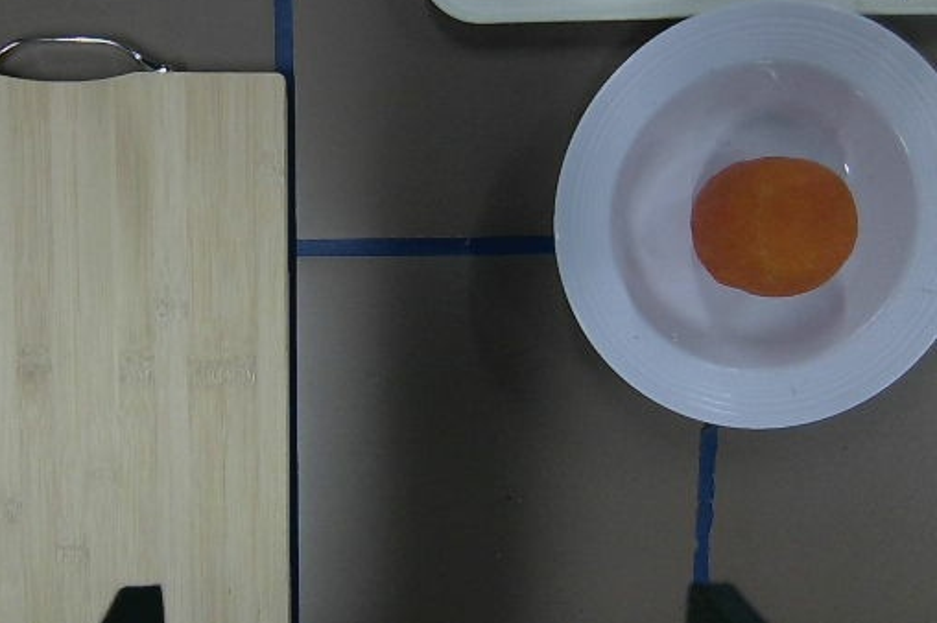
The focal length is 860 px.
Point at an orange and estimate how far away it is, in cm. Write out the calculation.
Position in the image: (775, 222)
Edges: (774, 157), (774, 295)
Apparent span = 295 - 157 = 138 px
Physical span ≈ 6.7 cm
Depth = focal length × physical span / apparent span = 860 × 6.7 / 138 = 41.8 cm
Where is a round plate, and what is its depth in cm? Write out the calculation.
Position in the image: (803, 80)
Edges: (745, 4), (745, 426)
Apparent span = 426 - 4 = 422 px
Physical span ≈ 21.9 cm
Depth = focal length × physical span / apparent span = 860 × 21.9 / 422 = 44.6 cm
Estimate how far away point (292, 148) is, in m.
0.476
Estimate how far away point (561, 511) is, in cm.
49.7
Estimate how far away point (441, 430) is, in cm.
49.2
